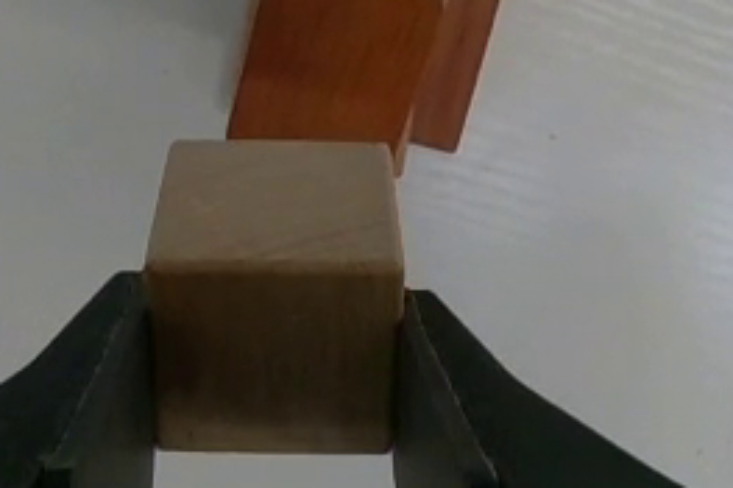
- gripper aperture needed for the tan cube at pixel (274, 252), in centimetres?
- 2.9 centimetres
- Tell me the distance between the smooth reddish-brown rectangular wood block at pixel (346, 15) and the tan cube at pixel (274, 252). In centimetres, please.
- 6.8 centimetres
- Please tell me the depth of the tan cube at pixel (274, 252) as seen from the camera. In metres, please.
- 0.127 metres
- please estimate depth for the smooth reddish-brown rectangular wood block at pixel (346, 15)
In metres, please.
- 0.185 metres
